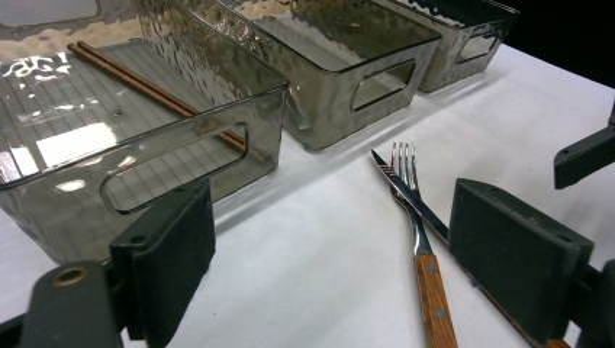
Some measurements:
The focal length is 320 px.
<question>Pixel 141,45 closer than pixel 205,126? Reply YES or NO.</question>
<answer>NO.</answer>
<question>Pixel 325,79 closer than pixel 50,105? Reply YES or NO.</question>
<answer>YES.</answer>
<question>Pixel 451,76 closer than pixel 377,152? Reply YES or NO.</question>
<answer>NO.</answer>
